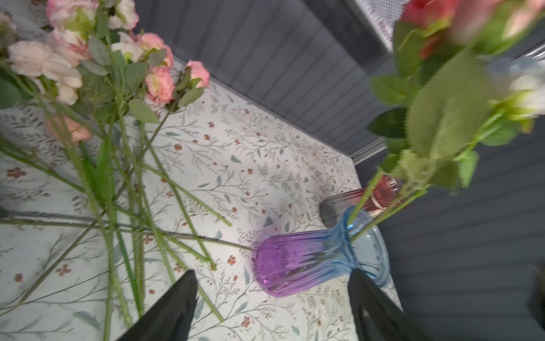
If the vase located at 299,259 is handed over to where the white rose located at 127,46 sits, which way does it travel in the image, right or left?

left

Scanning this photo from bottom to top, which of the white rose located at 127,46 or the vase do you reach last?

the white rose

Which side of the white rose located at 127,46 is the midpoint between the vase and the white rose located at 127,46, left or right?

right

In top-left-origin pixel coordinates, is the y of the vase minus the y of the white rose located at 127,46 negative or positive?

positive

